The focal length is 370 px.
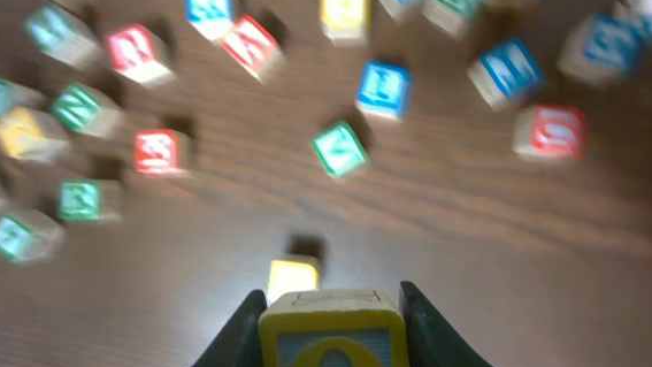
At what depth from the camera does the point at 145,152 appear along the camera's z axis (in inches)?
10.93

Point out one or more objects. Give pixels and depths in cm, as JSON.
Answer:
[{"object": "lone yellow block", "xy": [293, 277], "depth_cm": 26.6}]

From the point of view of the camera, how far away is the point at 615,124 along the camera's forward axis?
0.907ft

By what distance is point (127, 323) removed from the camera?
0.309 metres

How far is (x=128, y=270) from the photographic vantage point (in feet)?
1.015

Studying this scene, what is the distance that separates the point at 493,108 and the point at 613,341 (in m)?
0.192

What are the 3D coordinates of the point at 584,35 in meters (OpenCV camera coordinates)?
(0.177, -0.101, 0.253)

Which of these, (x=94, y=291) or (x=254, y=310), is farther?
(x=94, y=291)

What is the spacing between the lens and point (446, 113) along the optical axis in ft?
0.944

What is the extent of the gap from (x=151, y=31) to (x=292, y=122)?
0.146m

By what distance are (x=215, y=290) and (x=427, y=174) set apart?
0.193 metres

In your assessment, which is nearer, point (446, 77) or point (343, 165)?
point (343, 165)

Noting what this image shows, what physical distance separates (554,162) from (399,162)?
0.116 m

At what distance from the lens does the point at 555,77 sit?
0.281 meters

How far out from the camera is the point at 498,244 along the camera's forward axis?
28.3cm

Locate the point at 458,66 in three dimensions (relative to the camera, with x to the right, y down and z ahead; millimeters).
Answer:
(102, -91, 288)

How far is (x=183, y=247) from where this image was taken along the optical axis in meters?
0.305

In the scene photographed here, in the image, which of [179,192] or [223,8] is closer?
[223,8]
